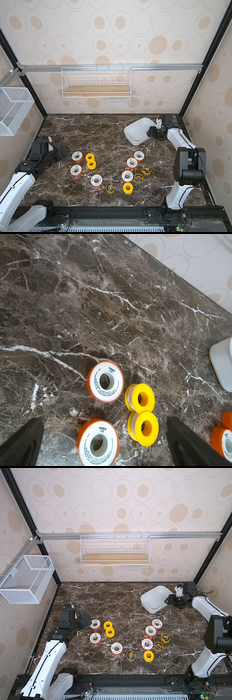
> Are my fingertips within 10 in of the orange-rimmed spool seen at [98, 442]?
yep
